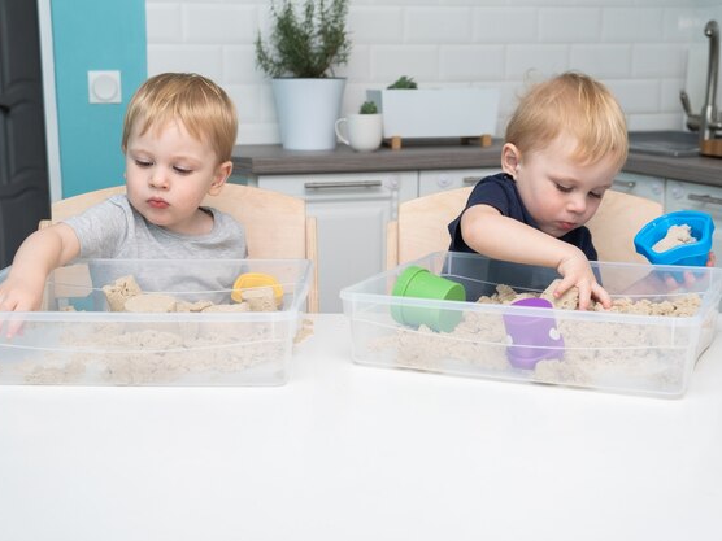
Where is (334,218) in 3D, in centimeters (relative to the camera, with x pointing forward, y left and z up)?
(269, 8, 15)

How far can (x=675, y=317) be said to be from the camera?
97 centimetres

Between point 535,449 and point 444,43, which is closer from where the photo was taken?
point 535,449

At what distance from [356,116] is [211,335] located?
1.92m

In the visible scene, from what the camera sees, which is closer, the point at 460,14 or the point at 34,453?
the point at 34,453

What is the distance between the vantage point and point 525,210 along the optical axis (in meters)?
1.49

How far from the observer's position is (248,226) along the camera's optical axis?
64.5 inches

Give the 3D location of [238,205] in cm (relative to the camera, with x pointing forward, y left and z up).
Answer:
(165, 22, 12)

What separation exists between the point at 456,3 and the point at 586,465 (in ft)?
8.81

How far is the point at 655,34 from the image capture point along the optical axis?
3496 millimetres

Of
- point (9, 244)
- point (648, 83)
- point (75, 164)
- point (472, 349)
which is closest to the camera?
point (472, 349)

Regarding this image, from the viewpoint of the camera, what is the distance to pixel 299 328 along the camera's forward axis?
1.21 m

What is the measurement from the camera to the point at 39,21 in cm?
278

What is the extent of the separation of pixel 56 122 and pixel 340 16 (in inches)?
38.1

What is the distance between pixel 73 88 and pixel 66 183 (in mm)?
294

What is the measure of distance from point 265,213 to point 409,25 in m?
1.77

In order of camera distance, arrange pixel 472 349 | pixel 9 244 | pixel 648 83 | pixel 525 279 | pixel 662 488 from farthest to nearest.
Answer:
pixel 9 244 → pixel 648 83 → pixel 525 279 → pixel 472 349 → pixel 662 488

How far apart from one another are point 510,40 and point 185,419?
2724mm

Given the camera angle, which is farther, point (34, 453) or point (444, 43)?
point (444, 43)

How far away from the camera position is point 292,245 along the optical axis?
5.31 feet

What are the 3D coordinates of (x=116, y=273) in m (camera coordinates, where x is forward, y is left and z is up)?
(1.19, 0.32, 0.00)

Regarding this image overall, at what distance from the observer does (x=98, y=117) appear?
2.84 meters

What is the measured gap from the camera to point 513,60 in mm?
3335
